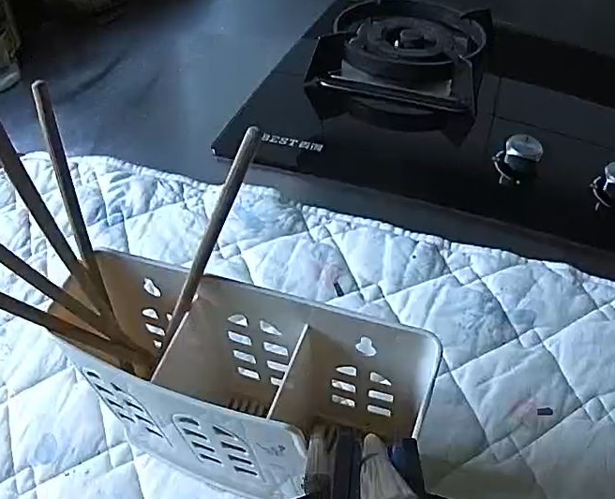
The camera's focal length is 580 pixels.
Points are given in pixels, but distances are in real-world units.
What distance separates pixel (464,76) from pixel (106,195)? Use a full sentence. The segment joining pixel (464,76) and pixel (106,195) has a length of 0.408 m.
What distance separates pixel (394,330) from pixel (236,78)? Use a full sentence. The segment joining pixel (394,330) and pixel (236,78) has a length of 0.539 m.
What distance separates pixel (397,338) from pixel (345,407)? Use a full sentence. The segment joining pixel (397,338) and pixel (345,407) has a length of 0.085 m.
